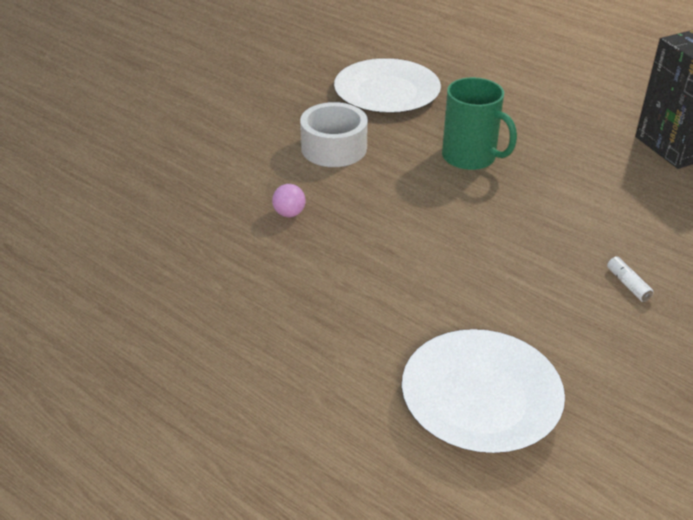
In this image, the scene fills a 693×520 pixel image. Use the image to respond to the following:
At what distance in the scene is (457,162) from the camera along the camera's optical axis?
4.108ft

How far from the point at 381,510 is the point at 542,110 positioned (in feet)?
2.51

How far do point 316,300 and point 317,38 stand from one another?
2.190 ft

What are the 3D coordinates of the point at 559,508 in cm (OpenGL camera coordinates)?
(19.9, -23.2, -83.4)

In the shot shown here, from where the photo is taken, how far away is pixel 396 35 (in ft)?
5.14

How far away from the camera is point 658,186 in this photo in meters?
1.23

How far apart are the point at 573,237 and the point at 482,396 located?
30.6 centimetres

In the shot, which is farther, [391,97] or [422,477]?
[391,97]

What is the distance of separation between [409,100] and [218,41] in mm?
379

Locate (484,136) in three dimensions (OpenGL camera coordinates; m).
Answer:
(0.189, 0.169, -1.221)

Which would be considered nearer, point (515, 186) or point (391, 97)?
point (515, 186)

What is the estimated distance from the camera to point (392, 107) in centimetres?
136.2

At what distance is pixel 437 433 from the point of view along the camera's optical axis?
87.4cm

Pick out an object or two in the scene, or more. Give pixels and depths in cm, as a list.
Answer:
- plate (387, 85): 142.5 cm

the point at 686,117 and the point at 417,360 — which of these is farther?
the point at 686,117

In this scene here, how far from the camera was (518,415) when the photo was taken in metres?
0.91

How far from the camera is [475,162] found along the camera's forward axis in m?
1.25

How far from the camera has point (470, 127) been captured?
3.969 ft
